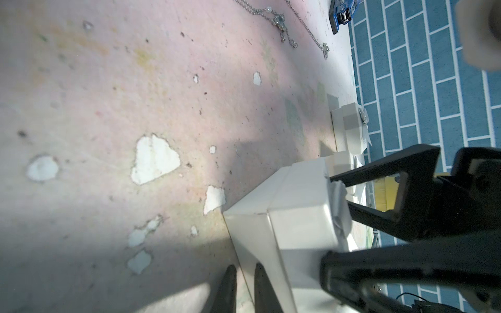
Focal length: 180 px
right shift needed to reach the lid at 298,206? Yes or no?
yes
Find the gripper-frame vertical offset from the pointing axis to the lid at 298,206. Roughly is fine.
0.04 m up
